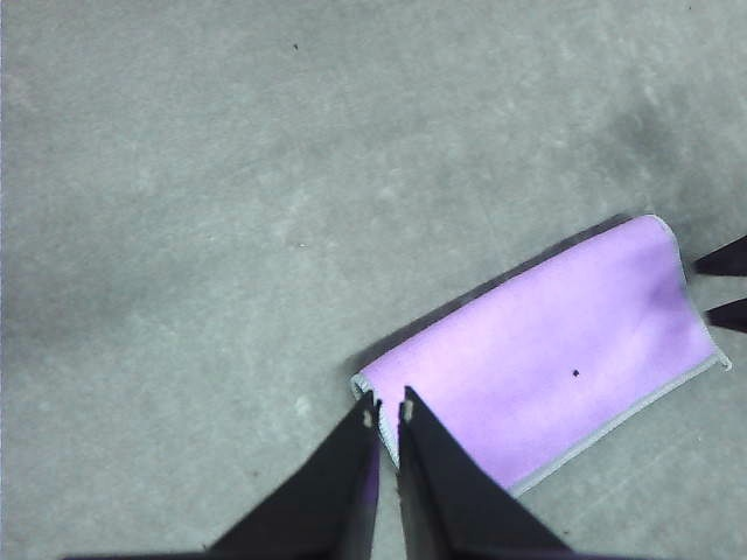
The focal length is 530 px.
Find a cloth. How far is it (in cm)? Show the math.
Pixel: (535, 368)
Endpoints: (497, 287), (591, 443)
Span in pixels = sqrt((591 - 497)^2 + (443 - 287)^2) = 182 px
Actual span ≈ 12.4 cm
Distance from the camera = focal length * actual span / span in pixels = 530 * 12.4 / 182 = 36.1 cm
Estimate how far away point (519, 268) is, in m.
0.37
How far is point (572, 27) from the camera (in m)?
0.43
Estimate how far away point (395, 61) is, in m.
0.37
